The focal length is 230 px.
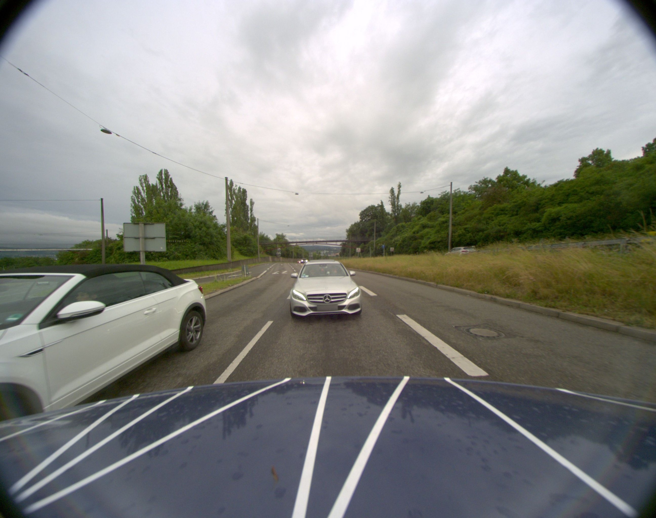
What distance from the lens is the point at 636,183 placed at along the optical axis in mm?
18697

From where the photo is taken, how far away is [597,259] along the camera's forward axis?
6.62 metres

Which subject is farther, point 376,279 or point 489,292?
point 376,279

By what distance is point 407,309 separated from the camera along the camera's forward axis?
697 centimetres

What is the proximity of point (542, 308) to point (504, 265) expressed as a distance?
2947 mm

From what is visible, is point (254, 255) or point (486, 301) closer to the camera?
point (486, 301)

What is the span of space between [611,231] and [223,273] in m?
35.1

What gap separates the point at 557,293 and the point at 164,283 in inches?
353

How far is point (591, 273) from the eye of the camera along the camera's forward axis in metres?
5.47

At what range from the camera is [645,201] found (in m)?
16.8

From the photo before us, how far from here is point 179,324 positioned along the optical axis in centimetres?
357

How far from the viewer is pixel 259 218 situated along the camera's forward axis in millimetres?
60702

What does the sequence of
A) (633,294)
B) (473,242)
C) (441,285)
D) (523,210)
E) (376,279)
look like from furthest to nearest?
(473,242) → (523,210) → (376,279) → (441,285) → (633,294)

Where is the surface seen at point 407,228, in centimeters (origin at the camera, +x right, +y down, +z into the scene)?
(1979, -834, 5845)

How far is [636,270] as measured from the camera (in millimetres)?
5724

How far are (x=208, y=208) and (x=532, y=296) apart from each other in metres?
41.1

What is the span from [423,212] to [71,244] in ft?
317

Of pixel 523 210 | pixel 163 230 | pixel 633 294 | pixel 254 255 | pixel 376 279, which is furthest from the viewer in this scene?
pixel 254 255

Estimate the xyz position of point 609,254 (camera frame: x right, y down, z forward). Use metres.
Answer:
(9.14, -0.23, 7.52)

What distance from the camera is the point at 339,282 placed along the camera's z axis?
6503 millimetres

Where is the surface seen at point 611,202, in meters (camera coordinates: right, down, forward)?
(22.41, -4.73, 18.33)

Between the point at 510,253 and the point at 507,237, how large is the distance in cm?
2221

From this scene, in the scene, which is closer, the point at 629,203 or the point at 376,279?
the point at 376,279
